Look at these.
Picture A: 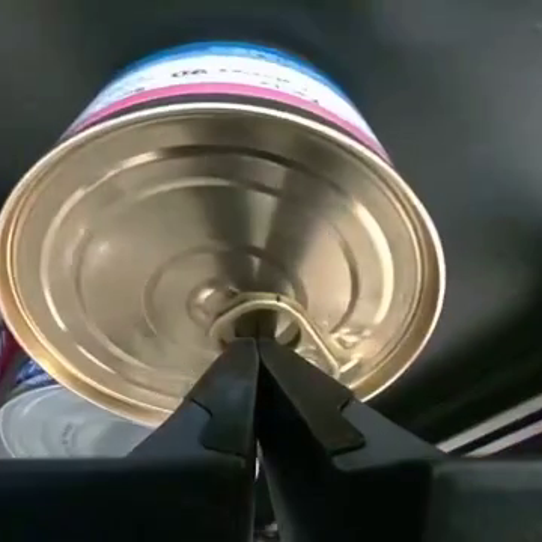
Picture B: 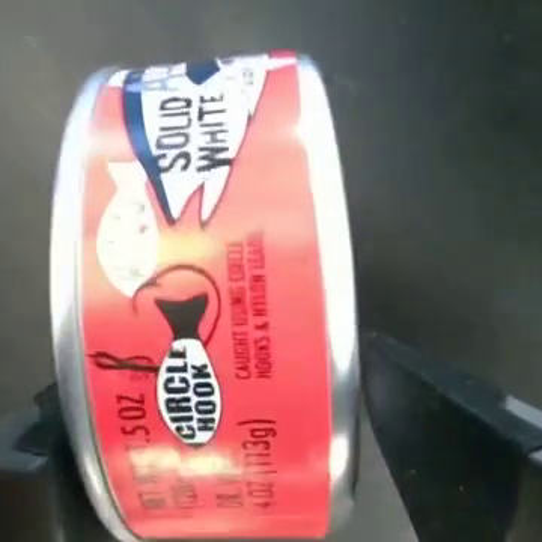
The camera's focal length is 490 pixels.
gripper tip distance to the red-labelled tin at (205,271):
48 millimetres.
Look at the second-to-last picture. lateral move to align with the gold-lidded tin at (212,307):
Left 11 millimetres.
